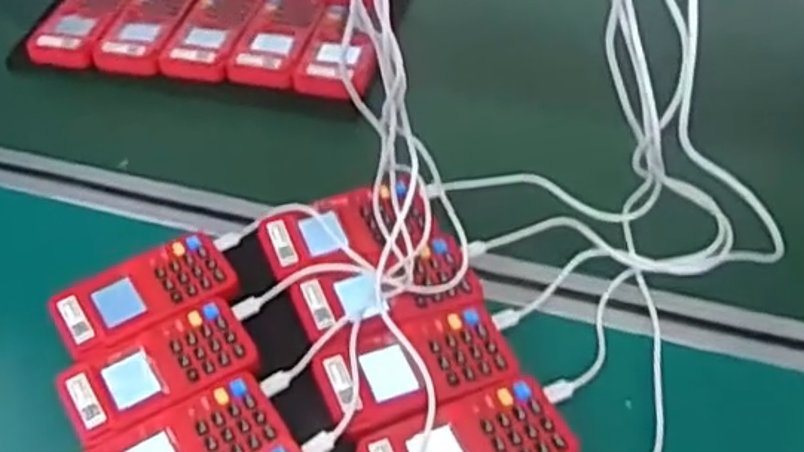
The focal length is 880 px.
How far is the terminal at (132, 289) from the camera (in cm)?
60.8
